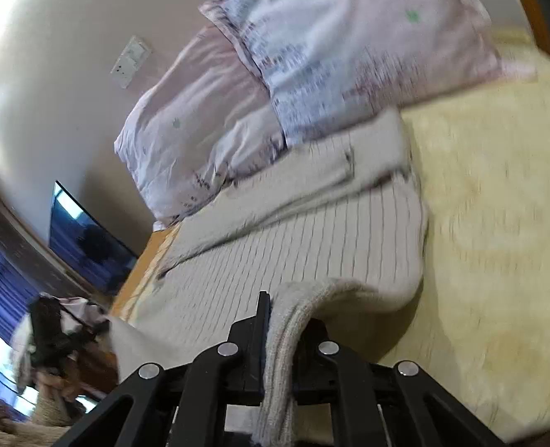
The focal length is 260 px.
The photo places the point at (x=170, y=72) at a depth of 449 millimeters.
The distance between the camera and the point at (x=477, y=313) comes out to 116 millimeters.
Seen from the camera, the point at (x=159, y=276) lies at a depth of 479 millimeters.
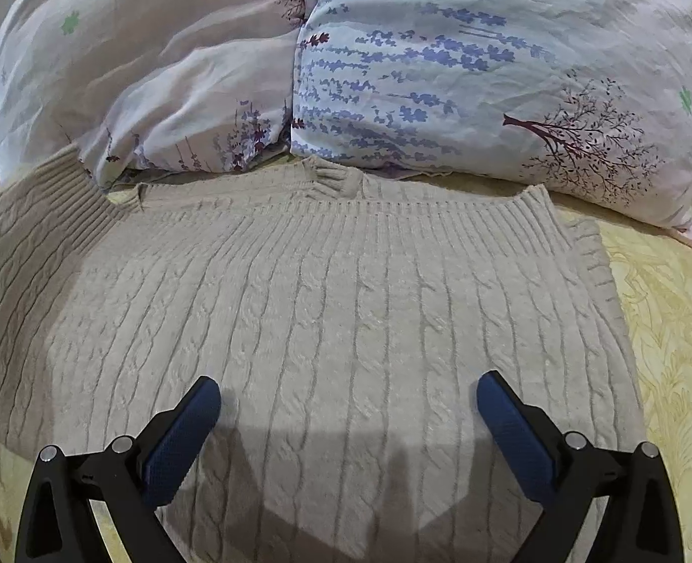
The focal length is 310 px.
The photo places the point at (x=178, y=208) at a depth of 215 millimeters.
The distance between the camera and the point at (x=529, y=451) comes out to 65 millimeters.
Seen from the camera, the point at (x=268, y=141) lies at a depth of 224 millimeters.
